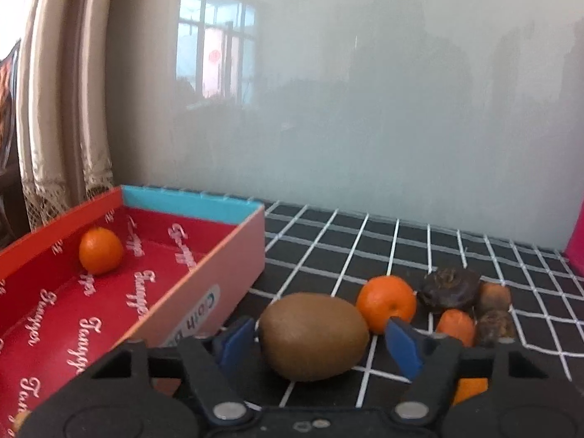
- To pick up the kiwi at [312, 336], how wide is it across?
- 57mm
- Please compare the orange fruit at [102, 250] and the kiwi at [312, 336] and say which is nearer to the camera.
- the kiwi
